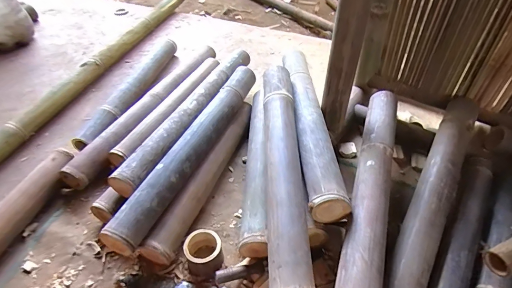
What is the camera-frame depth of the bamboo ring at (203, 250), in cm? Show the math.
Edge pixels: (203, 228), (203, 279)
Real size across the line of sight ≈ 10.7 cm
Size in the image = 279 − 228 = 51 px
Focal length ≈ 310 px
Depth = focal length × real size ÷ size in the image = 310 × 10.7 ÷ 51 = 65.0 cm
